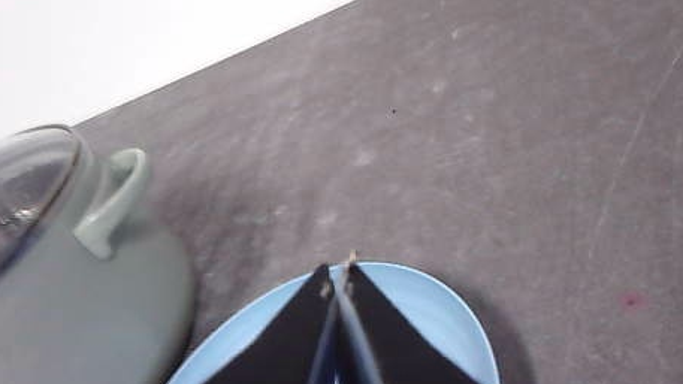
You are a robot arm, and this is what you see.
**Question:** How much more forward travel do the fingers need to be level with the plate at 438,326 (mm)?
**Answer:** 169 millimeters

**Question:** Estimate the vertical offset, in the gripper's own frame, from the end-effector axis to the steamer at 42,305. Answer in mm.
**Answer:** Down 123 millimeters

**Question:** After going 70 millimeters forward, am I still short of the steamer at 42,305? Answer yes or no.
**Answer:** Yes

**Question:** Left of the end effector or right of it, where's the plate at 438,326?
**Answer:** Right

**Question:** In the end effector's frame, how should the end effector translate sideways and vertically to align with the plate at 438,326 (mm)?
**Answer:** Right 51 millimeters, down 132 millimeters

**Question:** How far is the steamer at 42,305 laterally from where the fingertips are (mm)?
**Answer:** Left 148 millimeters

